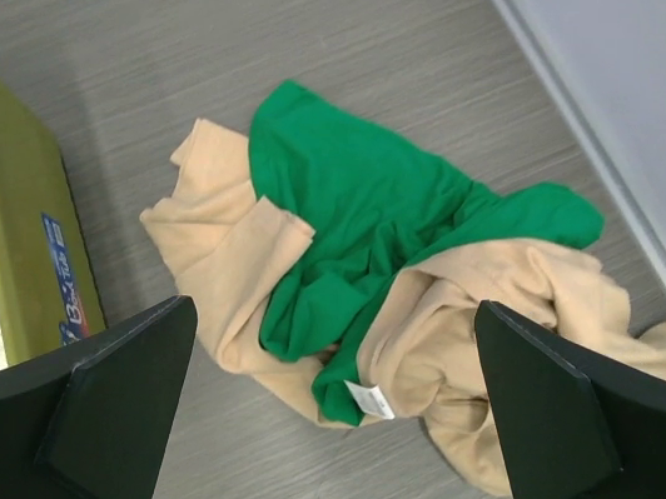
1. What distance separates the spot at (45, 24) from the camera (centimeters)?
51.1 cm
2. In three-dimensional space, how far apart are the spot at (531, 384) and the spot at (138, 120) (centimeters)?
46.1 cm
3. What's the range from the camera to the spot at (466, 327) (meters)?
0.310 m
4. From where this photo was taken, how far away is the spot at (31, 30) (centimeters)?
51.0 cm
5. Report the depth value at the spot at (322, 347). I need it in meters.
0.371 m
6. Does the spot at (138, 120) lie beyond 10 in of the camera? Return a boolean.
true
